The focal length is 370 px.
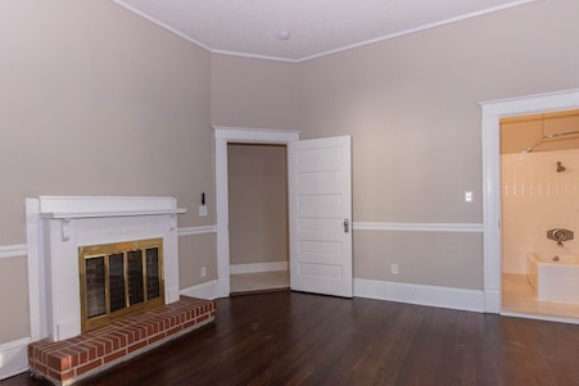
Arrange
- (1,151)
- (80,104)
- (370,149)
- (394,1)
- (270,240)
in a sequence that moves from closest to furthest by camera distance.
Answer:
(1,151), (80,104), (394,1), (370,149), (270,240)

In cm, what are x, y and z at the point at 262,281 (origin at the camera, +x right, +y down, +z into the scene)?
(-43, 140, 569)

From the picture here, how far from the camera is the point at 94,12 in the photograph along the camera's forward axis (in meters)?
3.31

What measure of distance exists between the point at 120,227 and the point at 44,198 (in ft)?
2.17

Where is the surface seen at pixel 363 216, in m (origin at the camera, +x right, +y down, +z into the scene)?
(0.93, 0.30, 4.61)

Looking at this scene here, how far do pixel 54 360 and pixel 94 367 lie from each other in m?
0.27

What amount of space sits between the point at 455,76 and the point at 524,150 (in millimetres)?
2499

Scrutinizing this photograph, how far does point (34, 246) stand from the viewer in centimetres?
274

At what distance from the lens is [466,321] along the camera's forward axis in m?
3.67

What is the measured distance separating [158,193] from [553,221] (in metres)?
5.62

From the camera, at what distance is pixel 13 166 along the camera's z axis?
267cm

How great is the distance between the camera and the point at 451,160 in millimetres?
4126

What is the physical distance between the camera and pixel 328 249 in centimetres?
477

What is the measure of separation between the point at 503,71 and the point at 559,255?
306 centimetres

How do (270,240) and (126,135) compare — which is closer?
(126,135)

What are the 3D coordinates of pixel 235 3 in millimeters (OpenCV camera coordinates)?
(-534, -1852, 3671)

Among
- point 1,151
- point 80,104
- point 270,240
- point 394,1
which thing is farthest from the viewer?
point 270,240

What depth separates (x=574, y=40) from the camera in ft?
11.8

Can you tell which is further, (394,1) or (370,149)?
(370,149)

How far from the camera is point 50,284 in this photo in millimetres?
2745

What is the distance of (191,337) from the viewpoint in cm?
331

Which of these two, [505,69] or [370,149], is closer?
[505,69]

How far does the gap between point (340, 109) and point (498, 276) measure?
8.68ft
